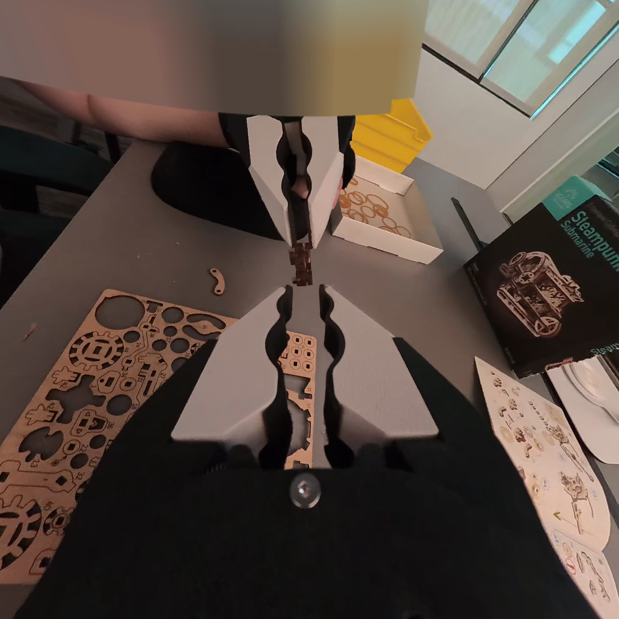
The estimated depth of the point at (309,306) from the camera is 27.9 cm.
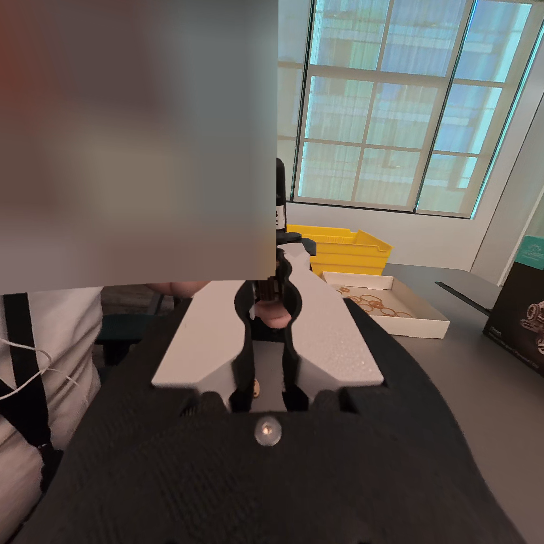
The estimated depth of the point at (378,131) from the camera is 257.5 cm.
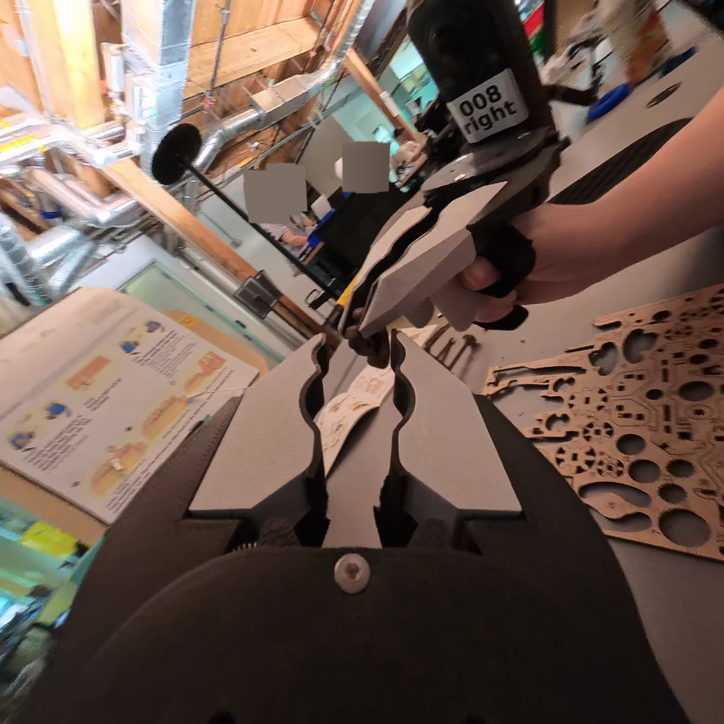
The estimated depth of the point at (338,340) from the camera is 332.8 cm.
